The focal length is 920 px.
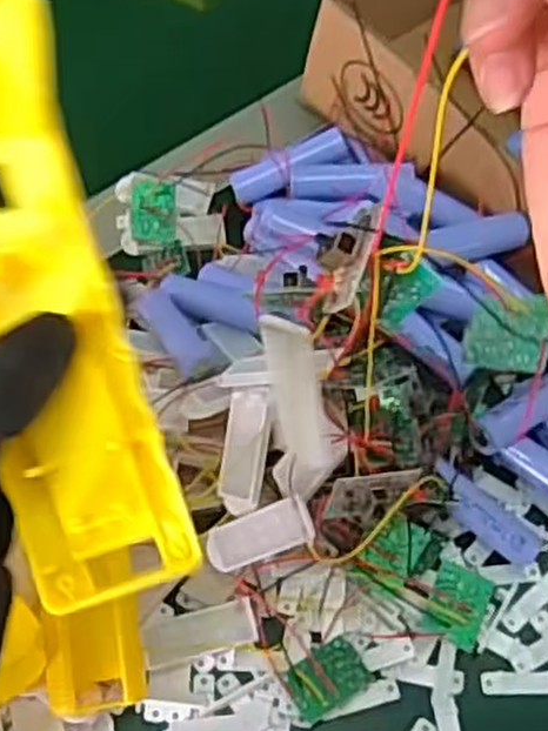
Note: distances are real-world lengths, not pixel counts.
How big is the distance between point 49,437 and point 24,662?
18.2cm

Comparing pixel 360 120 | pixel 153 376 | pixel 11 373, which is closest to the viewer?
pixel 11 373

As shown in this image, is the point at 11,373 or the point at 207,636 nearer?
the point at 11,373

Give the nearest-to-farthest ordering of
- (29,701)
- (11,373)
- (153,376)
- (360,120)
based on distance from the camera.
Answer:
(11,373)
(29,701)
(153,376)
(360,120)

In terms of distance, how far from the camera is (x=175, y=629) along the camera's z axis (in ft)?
1.347

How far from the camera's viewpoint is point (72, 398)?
0.238m

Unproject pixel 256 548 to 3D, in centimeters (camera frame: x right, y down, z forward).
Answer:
(-0.8, 7.9, 39.5)

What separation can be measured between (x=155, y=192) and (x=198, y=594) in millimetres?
224

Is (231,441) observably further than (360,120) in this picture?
No

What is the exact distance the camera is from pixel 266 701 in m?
0.401

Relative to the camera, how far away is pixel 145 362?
1.457ft

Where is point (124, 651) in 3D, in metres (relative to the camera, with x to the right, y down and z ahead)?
(-0.063, 0.121, 0.380)

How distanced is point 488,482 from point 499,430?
4.2cm

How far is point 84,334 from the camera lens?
23.5 centimetres

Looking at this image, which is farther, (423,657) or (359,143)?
(359,143)

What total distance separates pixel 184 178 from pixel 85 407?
0.992 ft

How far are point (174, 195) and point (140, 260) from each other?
0.134 ft

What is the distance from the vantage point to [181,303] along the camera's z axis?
1.518 ft

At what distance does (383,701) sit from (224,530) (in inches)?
4.11

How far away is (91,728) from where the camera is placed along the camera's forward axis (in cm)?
38.9

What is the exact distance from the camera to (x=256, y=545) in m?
0.395

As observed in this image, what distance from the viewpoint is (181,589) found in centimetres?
42.4

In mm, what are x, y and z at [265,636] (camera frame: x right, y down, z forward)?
(-4, 122, 409)
